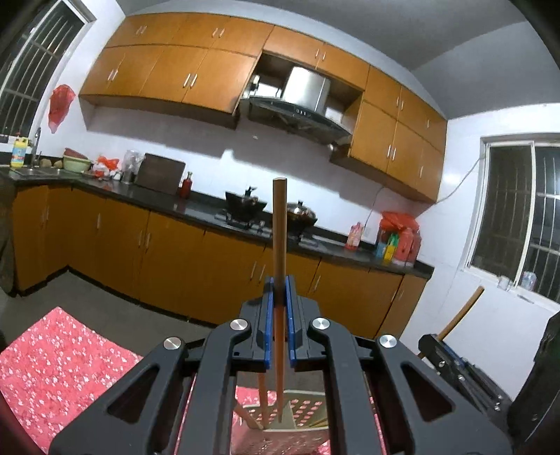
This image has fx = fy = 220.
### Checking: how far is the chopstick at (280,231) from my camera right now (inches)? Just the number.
3.8

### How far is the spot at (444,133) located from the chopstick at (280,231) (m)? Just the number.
2.607

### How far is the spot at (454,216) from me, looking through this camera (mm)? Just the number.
1515

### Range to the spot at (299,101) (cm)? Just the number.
146.7

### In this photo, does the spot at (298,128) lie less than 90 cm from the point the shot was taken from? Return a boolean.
false

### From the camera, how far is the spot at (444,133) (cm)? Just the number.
167.7

